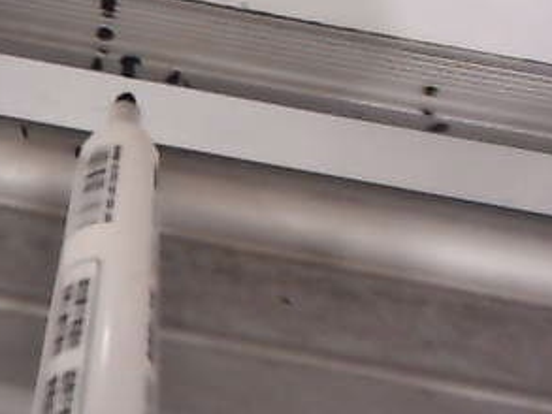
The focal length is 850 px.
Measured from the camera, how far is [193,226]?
0.166 metres

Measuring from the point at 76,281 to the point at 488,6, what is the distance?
0.295ft

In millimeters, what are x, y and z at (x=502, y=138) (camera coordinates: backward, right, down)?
(-171, 43, -13)

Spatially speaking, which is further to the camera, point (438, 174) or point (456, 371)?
point (438, 174)

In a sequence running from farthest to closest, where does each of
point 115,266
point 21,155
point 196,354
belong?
point 21,155 → point 196,354 → point 115,266

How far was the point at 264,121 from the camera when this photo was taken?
0.168 meters

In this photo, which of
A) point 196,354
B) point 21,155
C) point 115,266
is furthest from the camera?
point 21,155

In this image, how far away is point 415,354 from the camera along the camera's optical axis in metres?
0.155

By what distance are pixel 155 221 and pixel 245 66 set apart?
0.136ft

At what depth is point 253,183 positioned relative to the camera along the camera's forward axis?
0.563 ft

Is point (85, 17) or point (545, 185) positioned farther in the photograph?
point (545, 185)

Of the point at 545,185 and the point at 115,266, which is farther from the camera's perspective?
the point at 545,185

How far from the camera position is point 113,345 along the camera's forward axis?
10.3 centimetres

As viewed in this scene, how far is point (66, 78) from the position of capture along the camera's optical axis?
0.162 meters

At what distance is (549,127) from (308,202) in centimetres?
4.7

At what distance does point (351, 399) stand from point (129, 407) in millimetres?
55

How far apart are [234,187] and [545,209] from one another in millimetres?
63

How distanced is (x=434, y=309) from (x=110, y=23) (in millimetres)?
80

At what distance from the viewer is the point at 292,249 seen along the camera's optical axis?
168 millimetres

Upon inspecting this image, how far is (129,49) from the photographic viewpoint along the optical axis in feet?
0.521

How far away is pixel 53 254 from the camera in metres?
0.153

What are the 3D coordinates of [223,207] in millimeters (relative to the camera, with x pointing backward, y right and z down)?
(-168, -10, 0)

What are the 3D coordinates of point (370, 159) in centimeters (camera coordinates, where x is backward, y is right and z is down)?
(-17.3, 1.8, -1.0)
